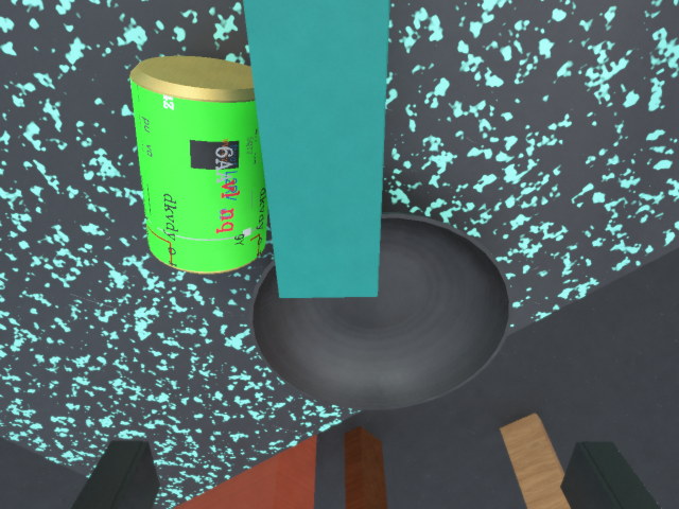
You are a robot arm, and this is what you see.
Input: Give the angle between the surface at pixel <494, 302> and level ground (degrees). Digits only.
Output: 56
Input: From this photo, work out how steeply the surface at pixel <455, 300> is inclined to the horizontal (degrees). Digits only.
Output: 31
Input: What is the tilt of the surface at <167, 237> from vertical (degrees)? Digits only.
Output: 65
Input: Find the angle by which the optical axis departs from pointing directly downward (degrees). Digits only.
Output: 34
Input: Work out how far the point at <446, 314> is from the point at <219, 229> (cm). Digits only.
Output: 21
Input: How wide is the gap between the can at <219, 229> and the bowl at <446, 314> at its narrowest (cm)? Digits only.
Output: 1
